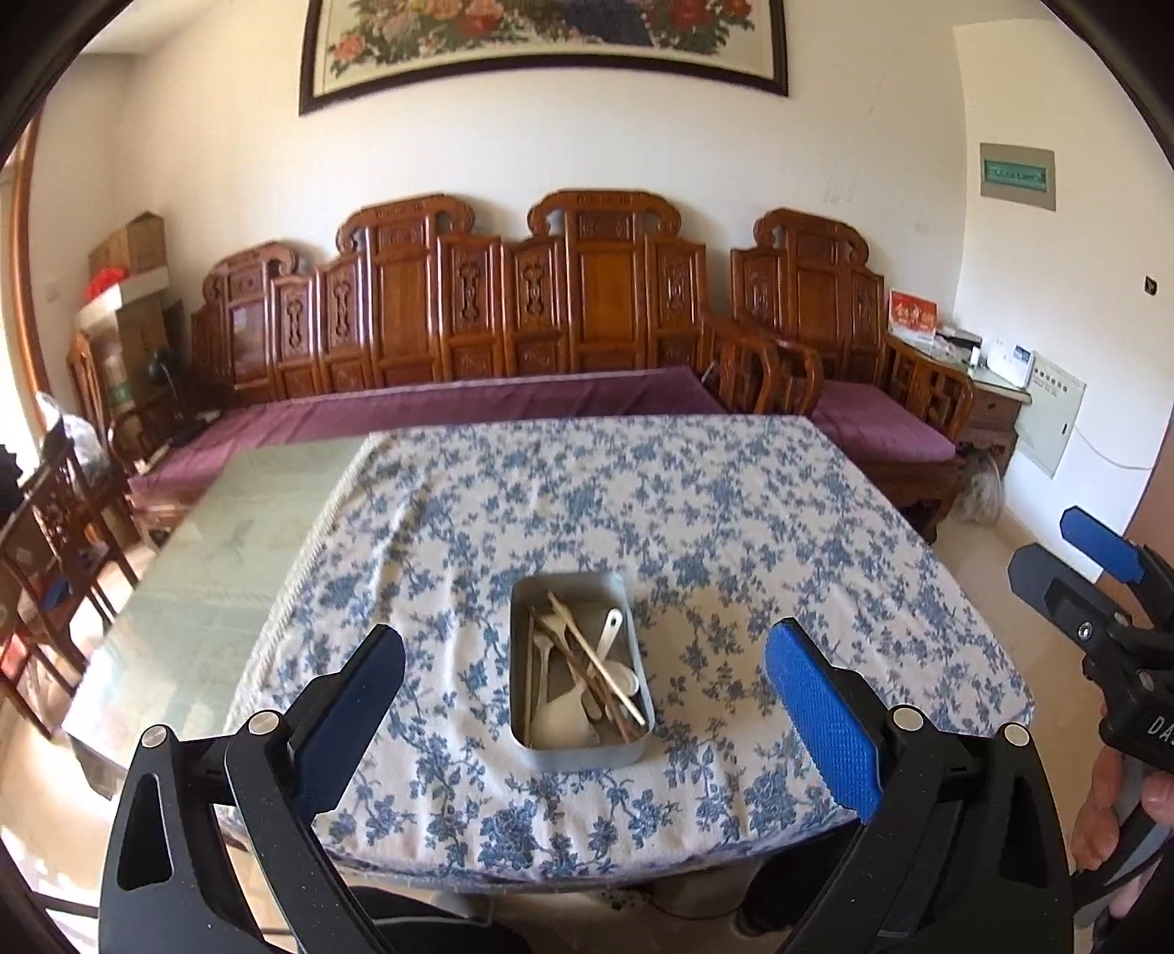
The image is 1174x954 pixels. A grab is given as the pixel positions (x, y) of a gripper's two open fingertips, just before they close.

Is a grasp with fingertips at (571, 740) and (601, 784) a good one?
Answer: Yes

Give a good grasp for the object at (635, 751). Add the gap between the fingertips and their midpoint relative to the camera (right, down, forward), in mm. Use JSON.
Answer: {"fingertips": [[581, 735], [625, 786]], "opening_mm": 63, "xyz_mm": [14, 223, 340]}

